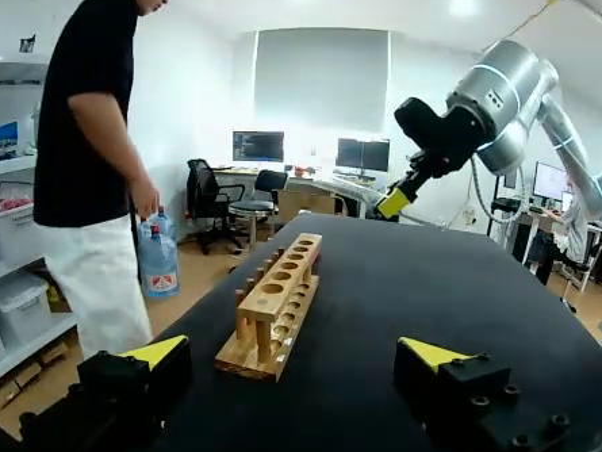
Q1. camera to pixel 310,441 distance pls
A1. The distance from the camera to pixel 310,441 comes out to 18cm.

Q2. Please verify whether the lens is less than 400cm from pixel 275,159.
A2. Yes.

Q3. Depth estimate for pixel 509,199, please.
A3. The depth of pixel 509,199 is 205cm.

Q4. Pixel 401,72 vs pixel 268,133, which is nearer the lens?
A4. Comparing pixel 401,72 and pixel 268,133, the smaller distance from the camera belongs to pixel 401,72.

